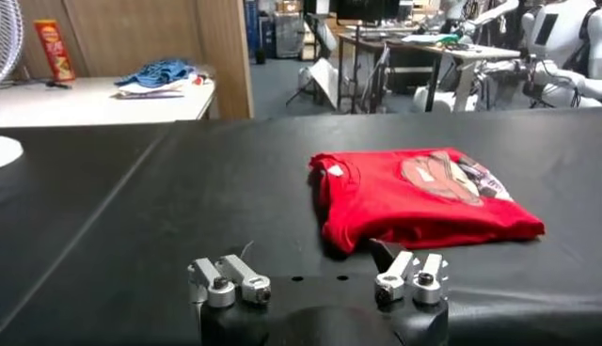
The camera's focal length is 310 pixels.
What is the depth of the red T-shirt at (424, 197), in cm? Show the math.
Real span: about 25.2 cm
Endpoints: (321, 203), (507, 193)
Apparent span = sqrt((507 - 321)^2 + (203 - 193)^2) = 186 px
Depth = focal length * real span / apparent span = 310 * 25.2 / 186 = 42.0 cm
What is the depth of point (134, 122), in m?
0.76
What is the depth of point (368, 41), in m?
2.40
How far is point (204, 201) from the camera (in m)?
0.45
